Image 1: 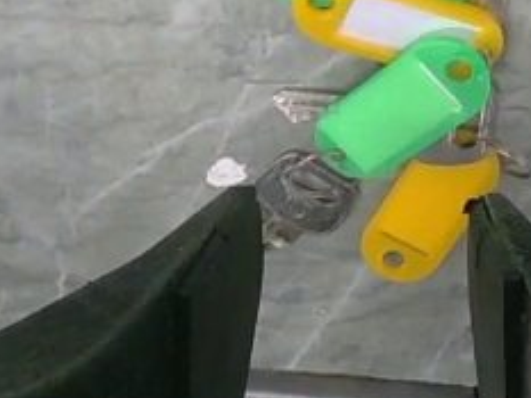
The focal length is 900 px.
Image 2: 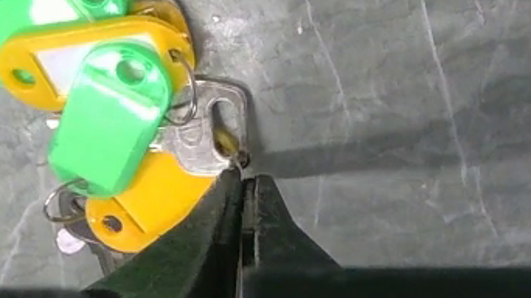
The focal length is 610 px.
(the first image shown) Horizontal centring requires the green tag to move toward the left.
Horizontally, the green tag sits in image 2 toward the left.
